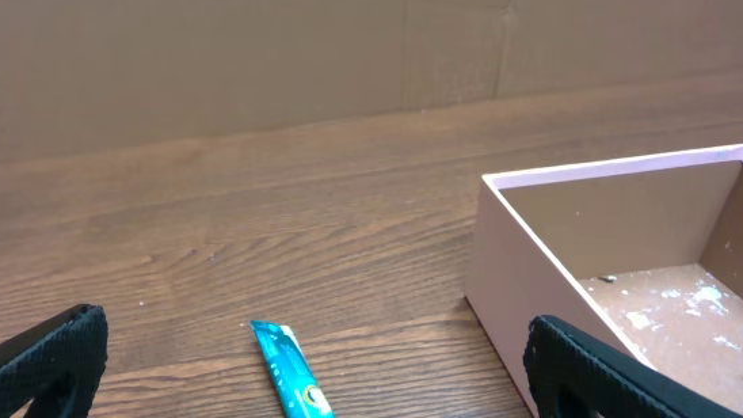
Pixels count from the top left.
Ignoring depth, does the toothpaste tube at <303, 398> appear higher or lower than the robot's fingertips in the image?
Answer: lower
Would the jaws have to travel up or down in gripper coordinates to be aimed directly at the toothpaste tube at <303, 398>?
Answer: down
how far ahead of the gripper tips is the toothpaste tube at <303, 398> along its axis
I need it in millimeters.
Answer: 92
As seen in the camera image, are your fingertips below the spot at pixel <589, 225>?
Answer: yes
